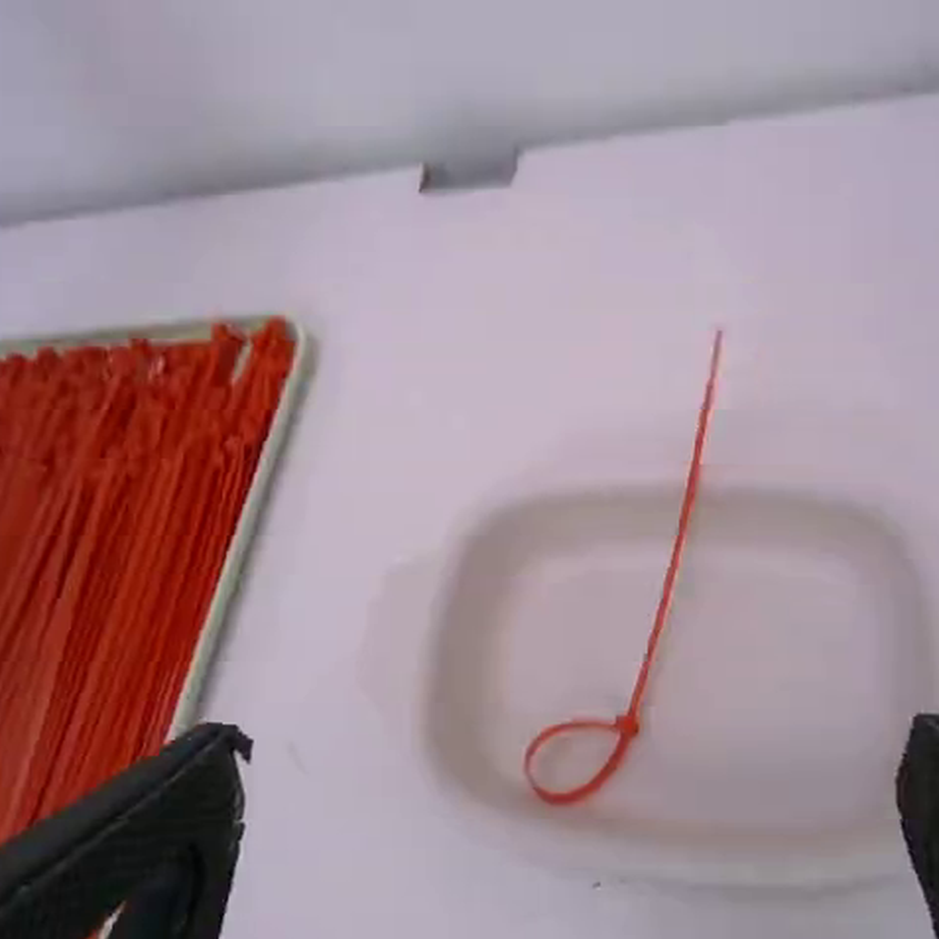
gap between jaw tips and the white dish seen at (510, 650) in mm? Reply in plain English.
238 mm from the fingertips.
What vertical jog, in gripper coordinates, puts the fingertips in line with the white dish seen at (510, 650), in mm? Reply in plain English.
Go 135 mm down.
